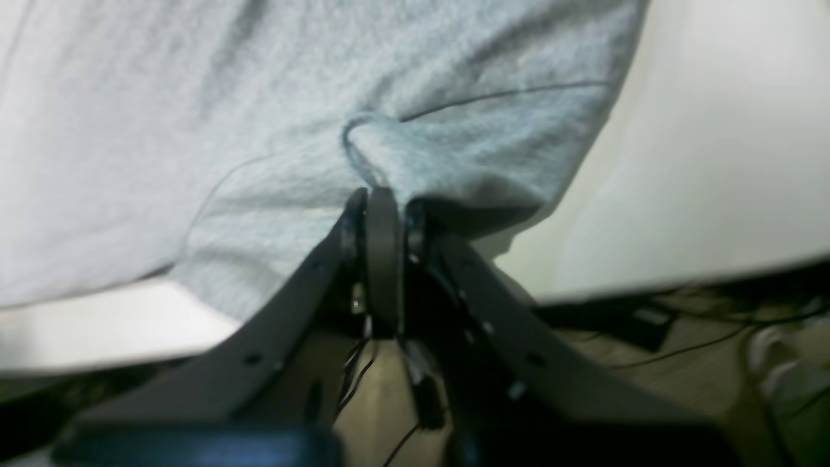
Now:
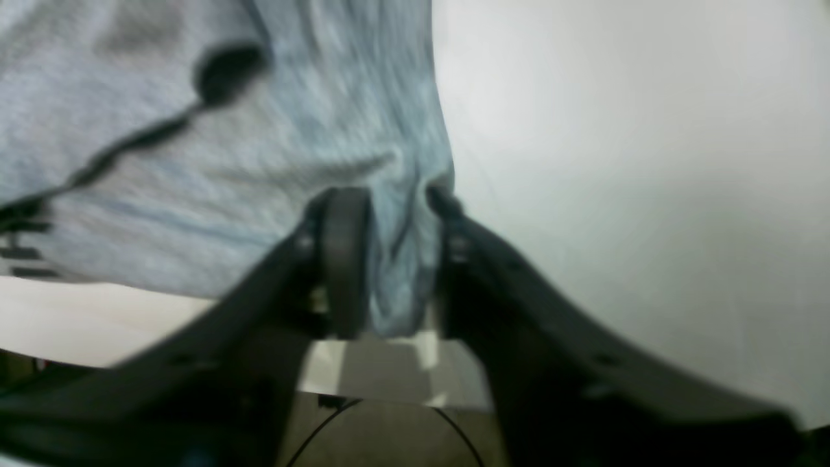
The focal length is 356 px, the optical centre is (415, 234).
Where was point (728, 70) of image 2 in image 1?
out of view
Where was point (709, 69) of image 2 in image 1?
out of view
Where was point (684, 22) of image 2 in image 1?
out of view
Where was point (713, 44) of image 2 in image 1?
out of view
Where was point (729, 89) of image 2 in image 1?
out of view
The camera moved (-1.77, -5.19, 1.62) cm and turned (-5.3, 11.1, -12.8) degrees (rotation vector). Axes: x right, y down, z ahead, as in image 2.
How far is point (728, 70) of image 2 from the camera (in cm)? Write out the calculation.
In image 1: out of view, so can't triangulate
Estimated depth ≈ 12.8 cm
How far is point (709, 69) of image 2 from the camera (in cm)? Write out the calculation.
In image 1: out of view, so can't triangulate
Estimated depth ≈ 12.9 cm
